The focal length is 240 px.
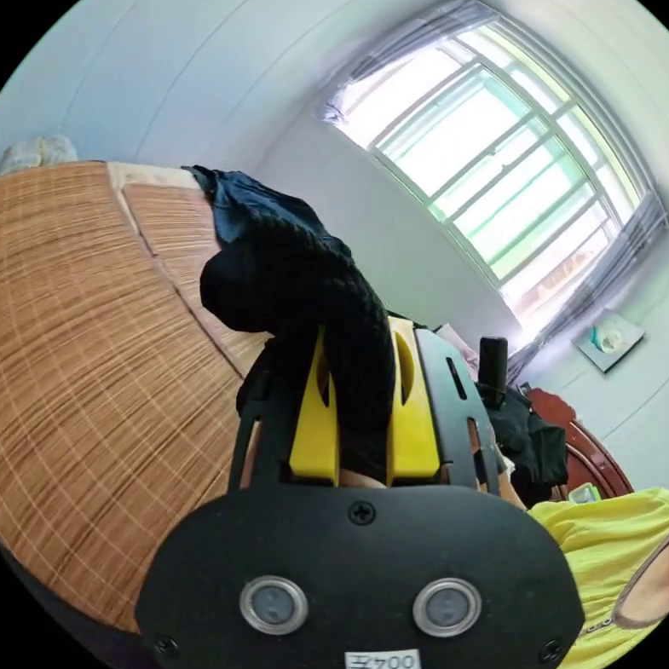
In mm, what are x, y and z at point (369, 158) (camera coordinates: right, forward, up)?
(289, 1877, 1651)

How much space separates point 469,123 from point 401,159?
2.670ft

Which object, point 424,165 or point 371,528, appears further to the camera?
point 424,165

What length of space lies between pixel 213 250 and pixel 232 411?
0.576 m

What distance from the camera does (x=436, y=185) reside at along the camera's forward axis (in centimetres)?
188.3

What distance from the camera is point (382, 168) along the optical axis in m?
1.885

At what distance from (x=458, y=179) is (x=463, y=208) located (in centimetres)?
29.0

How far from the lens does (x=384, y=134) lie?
71.05 inches

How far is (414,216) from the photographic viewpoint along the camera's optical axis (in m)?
1.971

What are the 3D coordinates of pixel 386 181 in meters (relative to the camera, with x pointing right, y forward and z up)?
(0.452, 1.922, 1.411)

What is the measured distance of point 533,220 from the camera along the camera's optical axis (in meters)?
1.703

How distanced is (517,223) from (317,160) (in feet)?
6.914

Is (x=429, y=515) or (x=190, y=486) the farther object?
(x=190, y=486)

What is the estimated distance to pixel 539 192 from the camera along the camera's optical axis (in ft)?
5.142

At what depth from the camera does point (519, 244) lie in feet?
6.063

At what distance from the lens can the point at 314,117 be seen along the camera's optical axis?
184.3cm

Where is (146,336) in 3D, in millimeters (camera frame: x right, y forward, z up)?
(-430, 458, -7)

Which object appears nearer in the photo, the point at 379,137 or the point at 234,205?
the point at 234,205

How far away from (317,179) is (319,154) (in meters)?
0.267

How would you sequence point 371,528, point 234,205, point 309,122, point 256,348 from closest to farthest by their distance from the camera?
point 371,528
point 256,348
point 234,205
point 309,122

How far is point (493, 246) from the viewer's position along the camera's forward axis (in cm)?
195.0

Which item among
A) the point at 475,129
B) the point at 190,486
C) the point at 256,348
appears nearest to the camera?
the point at 190,486

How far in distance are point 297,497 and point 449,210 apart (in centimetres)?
249.6
